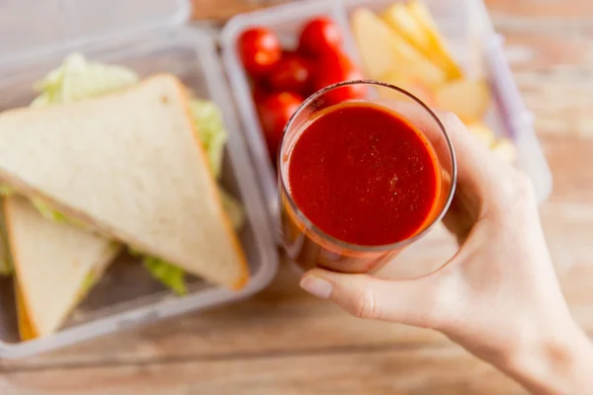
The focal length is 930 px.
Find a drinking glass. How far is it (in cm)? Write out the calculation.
Position in the image: (325, 244)
Opposite edges: (305, 268), (410, 94)
Size in pixels = √((410 − 305)² + (268 − 94)²) = 203 px
Real size ≈ 9.6 cm
Depth = focal length × real size ÷ size in pixels = 930 × 9.6 ÷ 203 = 44.0 cm
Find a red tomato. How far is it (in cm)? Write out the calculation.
Position in the image: (277, 117)
Opposite edges: (270, 157), (285, 92)
Size in pixels = √((285 − 270)² + (157 − 92)²) = 67 px
Real size ≈ 4.0 cm
Depth = focal length × real size ÷ size in pixels = 930 × 4.0 ÷ 67 = 55.5 cm
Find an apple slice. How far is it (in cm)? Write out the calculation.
Position in the image: (389, 50)
Opposite edges: (351, 22), (439, 84)
Size in pixels = √((439 − 351)² + (84 − 22)²) = 108 px
Real size ≈ 6.8 cm
Depth = focal length × real size ÷ size in pixels = 930 × 6.8 ÷ 108 = 58.6 cm
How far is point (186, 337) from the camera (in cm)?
54.3
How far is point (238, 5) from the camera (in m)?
0.59
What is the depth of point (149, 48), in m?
0.57
